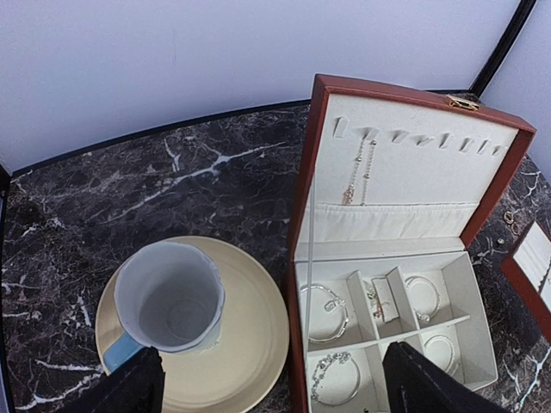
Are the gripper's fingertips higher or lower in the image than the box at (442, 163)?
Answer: lower
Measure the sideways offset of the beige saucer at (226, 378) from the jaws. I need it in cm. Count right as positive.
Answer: -4.4
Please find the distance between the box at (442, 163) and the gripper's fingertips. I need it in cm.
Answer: 23.8
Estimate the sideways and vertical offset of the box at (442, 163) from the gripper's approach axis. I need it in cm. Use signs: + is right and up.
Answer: 15.9, 2.8
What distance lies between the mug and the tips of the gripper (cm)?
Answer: 19.3
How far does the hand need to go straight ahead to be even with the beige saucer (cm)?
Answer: 10.7
